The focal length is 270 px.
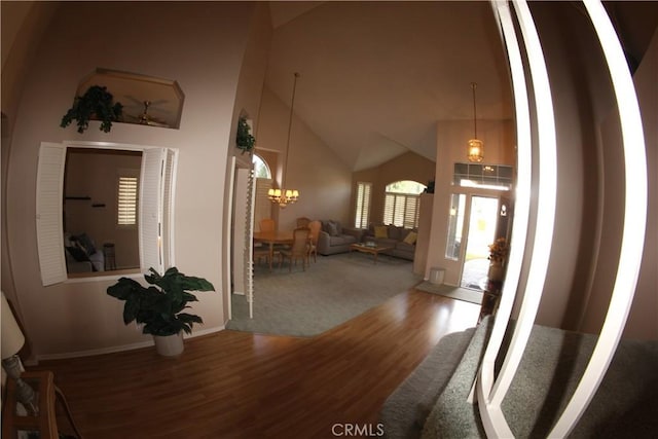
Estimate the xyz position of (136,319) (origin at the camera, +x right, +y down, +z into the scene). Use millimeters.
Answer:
(-1811, 937, 2525)

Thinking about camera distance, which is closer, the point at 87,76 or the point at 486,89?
the point at 87,76

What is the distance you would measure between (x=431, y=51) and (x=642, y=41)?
286 cm

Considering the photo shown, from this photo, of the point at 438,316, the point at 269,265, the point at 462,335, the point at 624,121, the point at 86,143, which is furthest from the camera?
the point at 269,265

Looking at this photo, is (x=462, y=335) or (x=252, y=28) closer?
(x=462, y=335)

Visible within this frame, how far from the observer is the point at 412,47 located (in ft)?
13.7

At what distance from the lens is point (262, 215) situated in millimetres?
7293

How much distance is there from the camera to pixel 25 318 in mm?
2305

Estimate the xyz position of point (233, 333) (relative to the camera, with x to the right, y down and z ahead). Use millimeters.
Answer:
(-1094, 1313, 3092)

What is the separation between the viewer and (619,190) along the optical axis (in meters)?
1.52

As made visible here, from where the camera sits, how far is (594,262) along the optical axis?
1775 millimetres

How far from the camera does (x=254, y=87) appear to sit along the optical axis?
3.52 metres

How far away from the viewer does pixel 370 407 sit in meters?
2.10

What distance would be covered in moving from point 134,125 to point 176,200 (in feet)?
2.53

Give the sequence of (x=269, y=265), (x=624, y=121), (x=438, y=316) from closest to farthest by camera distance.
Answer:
(x=624, y=121) → (x=438, y=316) → (x=269, y=265)

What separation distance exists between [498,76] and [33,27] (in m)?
5.19

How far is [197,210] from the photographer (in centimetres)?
285

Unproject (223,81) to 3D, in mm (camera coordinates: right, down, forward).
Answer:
(-1094, -1431, 2791)

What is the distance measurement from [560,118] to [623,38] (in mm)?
589

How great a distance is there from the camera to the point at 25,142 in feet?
7.09

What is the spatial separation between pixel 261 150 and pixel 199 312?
5.01 meters

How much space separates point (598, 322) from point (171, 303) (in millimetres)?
3122

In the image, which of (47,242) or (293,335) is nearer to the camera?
(47,242)
